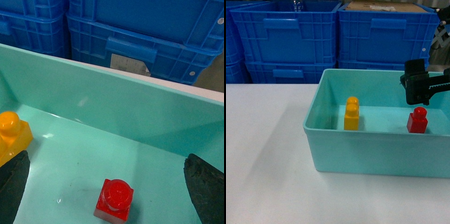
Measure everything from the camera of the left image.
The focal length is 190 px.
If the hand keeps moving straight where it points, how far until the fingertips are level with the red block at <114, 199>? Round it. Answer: It's 3 centimeters.
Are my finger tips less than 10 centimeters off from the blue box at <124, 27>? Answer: No.
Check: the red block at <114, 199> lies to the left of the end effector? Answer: No.
